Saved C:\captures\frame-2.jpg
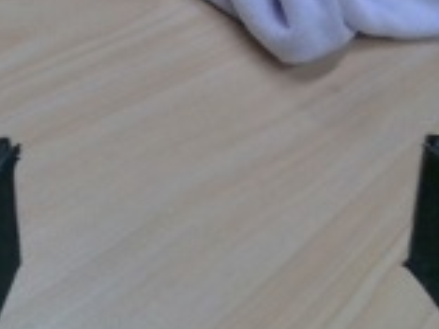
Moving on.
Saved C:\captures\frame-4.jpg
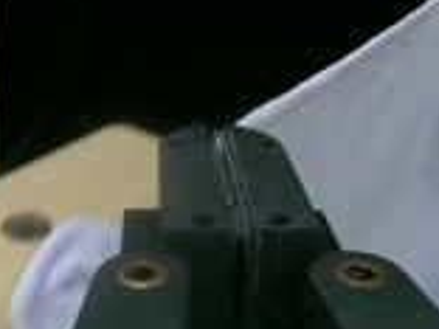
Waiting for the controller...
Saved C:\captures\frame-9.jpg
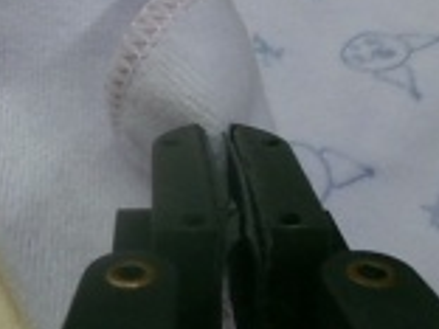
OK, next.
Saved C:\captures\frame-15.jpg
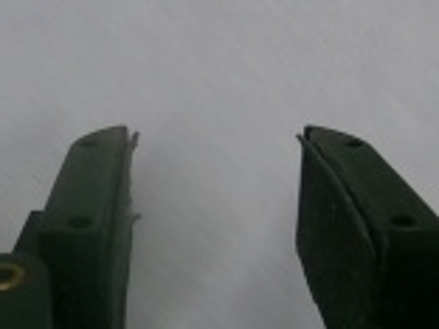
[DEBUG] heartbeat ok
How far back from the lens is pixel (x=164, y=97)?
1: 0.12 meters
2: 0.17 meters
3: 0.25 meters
2
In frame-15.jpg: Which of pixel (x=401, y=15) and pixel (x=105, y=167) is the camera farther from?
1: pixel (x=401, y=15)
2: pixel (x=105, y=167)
1
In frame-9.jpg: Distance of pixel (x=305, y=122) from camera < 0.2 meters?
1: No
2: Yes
2
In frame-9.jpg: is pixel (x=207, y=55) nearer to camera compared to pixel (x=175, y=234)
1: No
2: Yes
1
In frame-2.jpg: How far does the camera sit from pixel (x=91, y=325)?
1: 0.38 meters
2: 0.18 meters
2
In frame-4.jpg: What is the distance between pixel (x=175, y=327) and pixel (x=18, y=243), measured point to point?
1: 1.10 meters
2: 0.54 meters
2
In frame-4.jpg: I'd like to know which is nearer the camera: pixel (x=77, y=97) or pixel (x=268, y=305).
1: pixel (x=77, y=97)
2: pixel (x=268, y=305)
2
